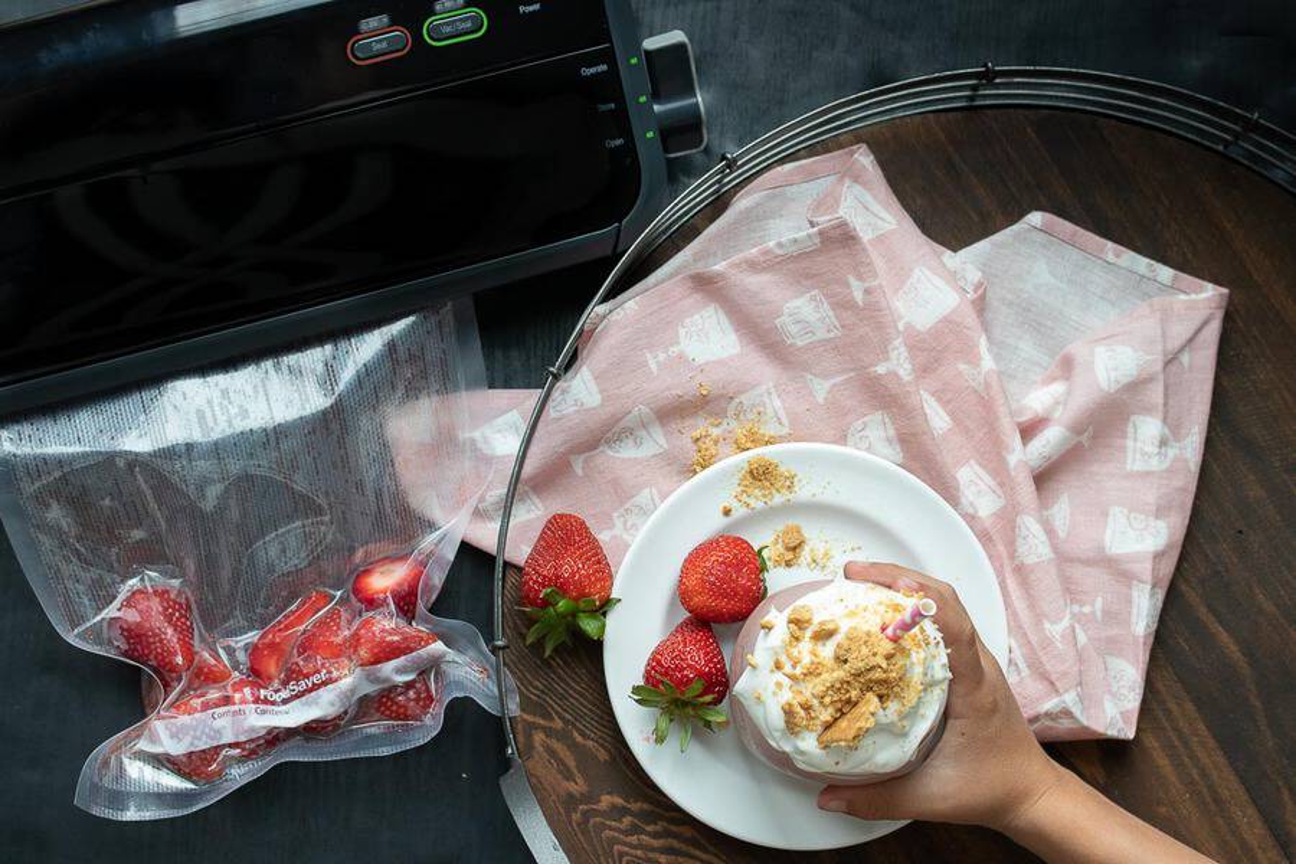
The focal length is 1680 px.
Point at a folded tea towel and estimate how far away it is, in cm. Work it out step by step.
Position in the image: (912, 389)
Edge pixels: (480, 395), (1194, 470)
Size in the image = √((1194 - 480)² + (470 - 395)²) = 718 px
True size ≈ 34.2 cm
Depth = focal length × true size / size in the image = 1680 × 34.2 / 718 = 80.0 cm
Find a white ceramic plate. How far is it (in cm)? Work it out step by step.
Position in the image: (831, 522)
Edge pixels: (670, 795), (880, 461)
Size in the image = √((880 - 670)² + (795 - 461)²) = 395 px
True size ≈ 18.2 cm
Depth = focal length × true size / size in the image = 1680 × 18.2 / 395 = 77.4 cm
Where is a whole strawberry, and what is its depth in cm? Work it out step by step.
Position in the image: (566, 583)
Edge pixels: (562, 644), (569, 513)
Size in the image = √((569 - 562)² + (644 - 513)²) = 131 px
True size ≈ 6.0 cm
Depth = focal length × true size / size in the image = 1680 × 6.0 / 131 = 76.9 cm
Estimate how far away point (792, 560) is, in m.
0.785
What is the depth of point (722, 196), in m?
0.813
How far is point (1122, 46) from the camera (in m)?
0.857
